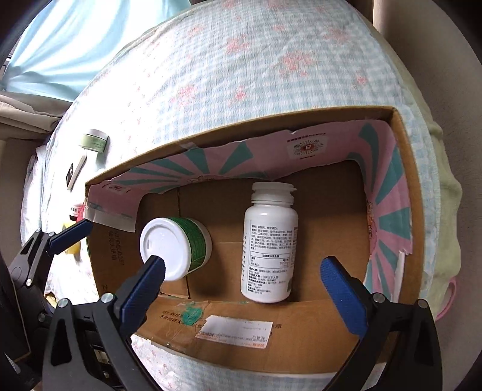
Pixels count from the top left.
1. Camera's view: is leftward or rightward the way to push the white lid so it ends up touching the green cream jar?
leftward
2. Would a block dropped immediately to the image-right of the white lid crowd the space between the white lid and the green cream jar?
no
3. If the camera faces along -z, as in OpenGL, which would have the smaller z coordinate, the green cream jar or the white pill bottle at 268,247?
the green cream jar
4. Trimming the image from the bottom edge upward, which of the green cream jar or the white pill bottle at 268,247 stays visible longer?
the green cream jar
5. If this photo were converted to a disparity image with closer points shown lighter, which would be darker, the white lid or the green cream jar?
the green cream jar
